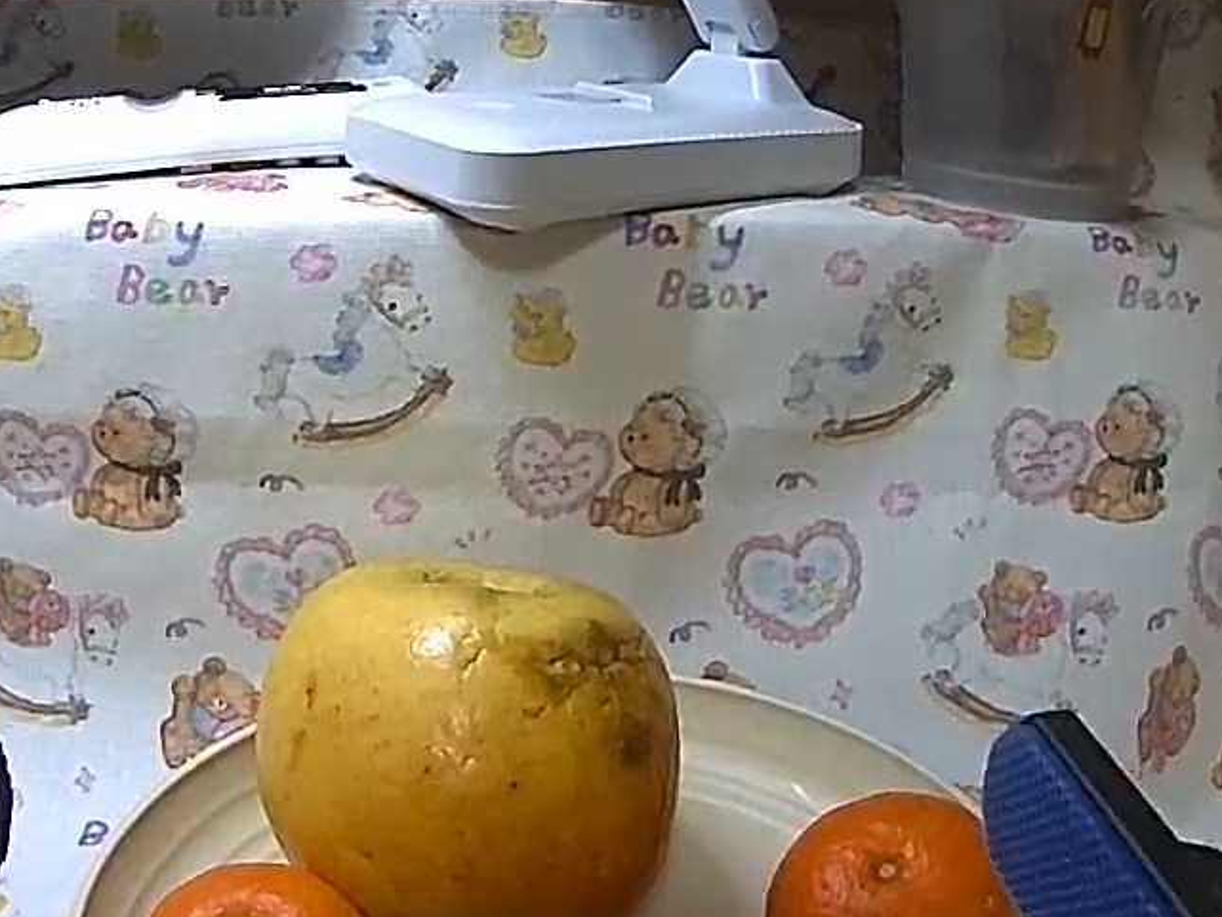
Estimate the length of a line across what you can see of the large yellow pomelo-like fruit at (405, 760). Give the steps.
True size ≈ 8.1 cm
Endpoints: (258, 747), (677, 785)
Size in pixels = sqrt((677 - 258)^2 + (785 - 747)^2) = 421 px
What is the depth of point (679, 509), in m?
0.296
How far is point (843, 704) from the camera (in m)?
0.291
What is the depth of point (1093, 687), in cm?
27.2
